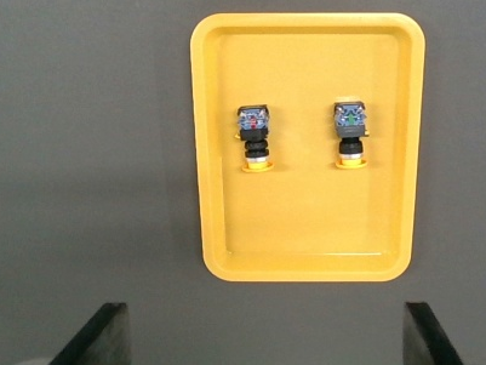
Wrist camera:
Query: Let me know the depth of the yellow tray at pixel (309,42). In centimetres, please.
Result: About 53.8 centimetres.
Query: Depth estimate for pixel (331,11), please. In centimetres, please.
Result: About 52.5 centimetres.
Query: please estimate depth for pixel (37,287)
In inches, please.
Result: About 27.1 inches.
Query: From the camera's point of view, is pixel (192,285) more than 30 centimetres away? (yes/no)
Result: Yes.
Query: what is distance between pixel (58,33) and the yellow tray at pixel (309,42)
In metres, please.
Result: About 0.300 metres.
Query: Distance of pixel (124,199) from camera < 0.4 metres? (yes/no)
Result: No.
